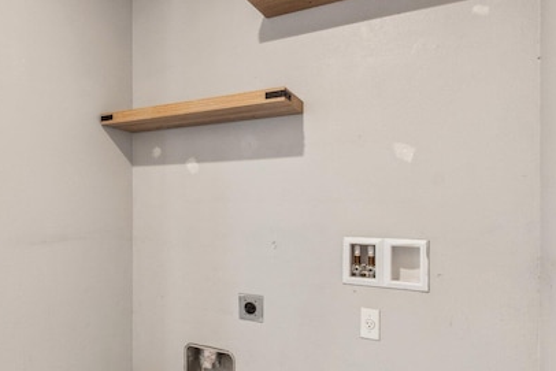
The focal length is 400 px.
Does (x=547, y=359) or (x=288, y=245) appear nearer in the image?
(x=547, y=359)

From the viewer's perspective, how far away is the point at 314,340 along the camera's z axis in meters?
1.60

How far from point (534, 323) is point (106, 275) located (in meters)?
1.70

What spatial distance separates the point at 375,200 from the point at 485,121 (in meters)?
0.42

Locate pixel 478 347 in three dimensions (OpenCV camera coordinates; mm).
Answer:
(667, 552, 1408)

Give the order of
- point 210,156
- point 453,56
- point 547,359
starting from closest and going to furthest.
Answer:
point 547,359 → point 453,56 → point 210,156

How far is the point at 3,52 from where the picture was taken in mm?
1414

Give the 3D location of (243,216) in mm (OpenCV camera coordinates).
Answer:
(-162, 143, 1756)

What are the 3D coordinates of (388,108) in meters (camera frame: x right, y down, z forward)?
(0.39, -0.27, 1.57)

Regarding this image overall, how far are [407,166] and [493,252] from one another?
0.40 metres

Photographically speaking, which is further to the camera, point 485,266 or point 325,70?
point 325,70

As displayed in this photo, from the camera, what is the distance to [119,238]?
1.90 m

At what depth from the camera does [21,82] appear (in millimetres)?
1473

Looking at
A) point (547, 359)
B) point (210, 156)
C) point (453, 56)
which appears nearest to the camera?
point (547, 359)

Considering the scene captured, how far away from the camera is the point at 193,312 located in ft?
5.97

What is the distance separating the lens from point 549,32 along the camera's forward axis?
1.31 meters

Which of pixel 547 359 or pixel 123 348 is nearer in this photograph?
pixel 547 359

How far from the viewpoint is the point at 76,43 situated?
1.73 meters

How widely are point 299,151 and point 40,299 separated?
1226mm

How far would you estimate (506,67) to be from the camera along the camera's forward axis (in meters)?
1.45

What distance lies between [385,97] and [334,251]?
600 millimetres

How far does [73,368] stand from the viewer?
5.24 ft

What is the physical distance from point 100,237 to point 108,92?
2.32ft
